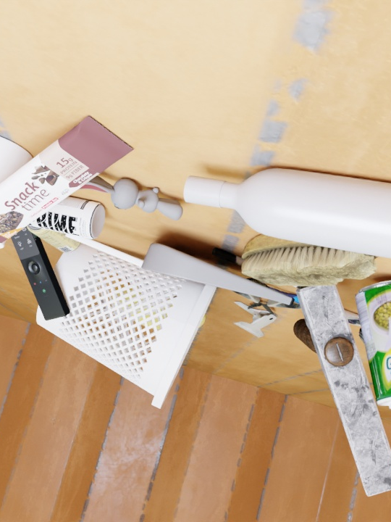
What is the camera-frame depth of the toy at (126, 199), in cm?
62.0
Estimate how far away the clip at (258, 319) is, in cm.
108.7
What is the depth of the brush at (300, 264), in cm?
63.8
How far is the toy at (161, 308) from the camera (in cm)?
115.0
